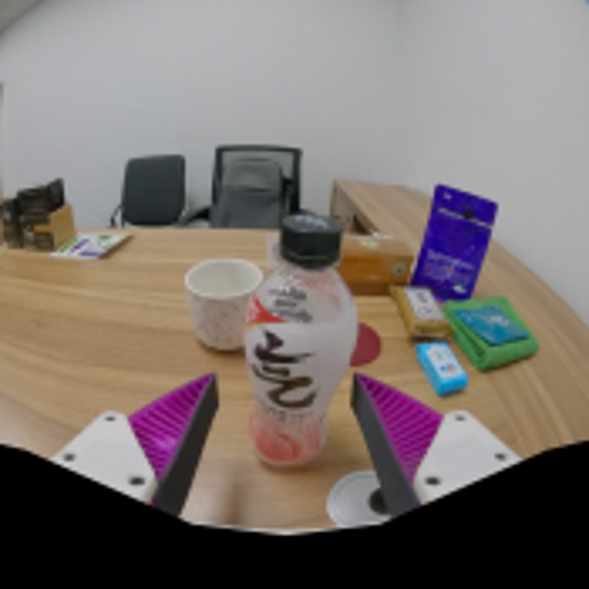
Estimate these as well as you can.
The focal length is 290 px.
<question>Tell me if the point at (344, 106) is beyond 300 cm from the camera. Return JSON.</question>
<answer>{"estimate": false}</answer>
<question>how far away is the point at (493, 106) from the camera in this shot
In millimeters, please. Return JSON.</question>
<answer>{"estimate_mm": 701}</answer>
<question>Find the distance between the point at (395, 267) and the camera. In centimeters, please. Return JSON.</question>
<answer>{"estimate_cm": 46.6}</answer>
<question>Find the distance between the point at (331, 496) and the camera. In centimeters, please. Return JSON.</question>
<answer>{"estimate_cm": 20.4}</answer>
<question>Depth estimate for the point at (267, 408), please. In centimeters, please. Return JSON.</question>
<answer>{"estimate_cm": 18.1}</answer>
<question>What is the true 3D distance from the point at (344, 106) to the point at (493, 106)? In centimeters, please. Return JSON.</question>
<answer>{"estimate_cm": 94.4}</answer>
